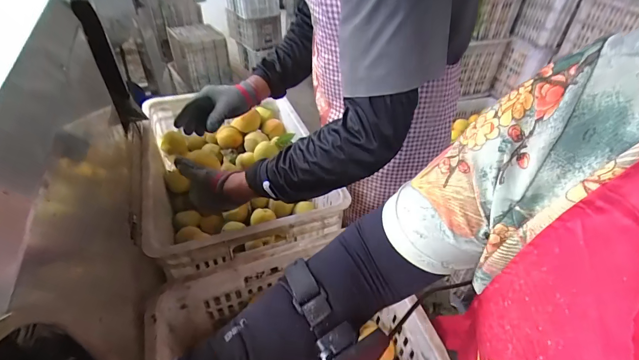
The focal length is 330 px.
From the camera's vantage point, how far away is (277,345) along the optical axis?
265 millimetres

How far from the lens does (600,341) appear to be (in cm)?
17.5

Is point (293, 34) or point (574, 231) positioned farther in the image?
point (293, 34)

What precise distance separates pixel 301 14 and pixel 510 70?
146.6 centimetres

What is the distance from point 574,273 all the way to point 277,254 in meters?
0.397

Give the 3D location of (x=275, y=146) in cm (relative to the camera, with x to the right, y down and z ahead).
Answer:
(-10.9, -8.1, 81.9)

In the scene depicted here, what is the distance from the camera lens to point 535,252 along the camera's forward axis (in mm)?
215

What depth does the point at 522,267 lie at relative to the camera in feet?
0.735

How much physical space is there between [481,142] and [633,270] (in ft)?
0.373

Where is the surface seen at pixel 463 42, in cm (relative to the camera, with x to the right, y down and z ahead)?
(22.5, -21.5, 52.2)

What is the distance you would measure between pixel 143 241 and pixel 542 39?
185.9cm

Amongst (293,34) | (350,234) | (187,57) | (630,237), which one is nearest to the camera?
(630,237)

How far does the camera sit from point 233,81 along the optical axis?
81.21 inches

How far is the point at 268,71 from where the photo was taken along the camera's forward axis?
27.90 inches

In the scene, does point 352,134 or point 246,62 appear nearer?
point 352,134

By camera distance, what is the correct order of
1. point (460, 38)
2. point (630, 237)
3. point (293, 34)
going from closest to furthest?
point (630, 237)
point (460, 38)
point (293, 34)

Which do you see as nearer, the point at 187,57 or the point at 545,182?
the point at 545,182

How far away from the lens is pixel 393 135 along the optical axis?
42.3cm

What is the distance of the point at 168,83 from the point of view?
207.6cm

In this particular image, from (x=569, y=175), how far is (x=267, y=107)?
33.47 inches

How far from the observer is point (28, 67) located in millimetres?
326

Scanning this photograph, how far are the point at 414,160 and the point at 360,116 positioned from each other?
276mm

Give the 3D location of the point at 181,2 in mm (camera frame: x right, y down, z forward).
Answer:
(-768, -983, 1855)
